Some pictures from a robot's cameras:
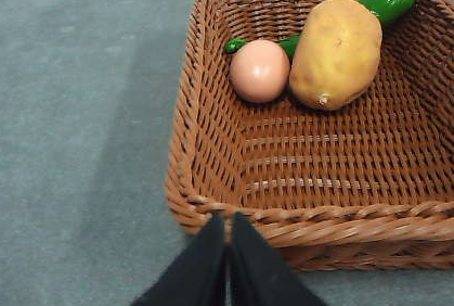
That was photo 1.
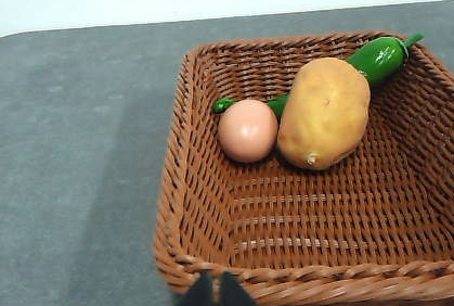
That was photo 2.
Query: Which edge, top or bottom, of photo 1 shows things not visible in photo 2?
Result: bottom
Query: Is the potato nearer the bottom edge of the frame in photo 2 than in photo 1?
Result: yes
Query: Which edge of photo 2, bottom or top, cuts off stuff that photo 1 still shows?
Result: bottom
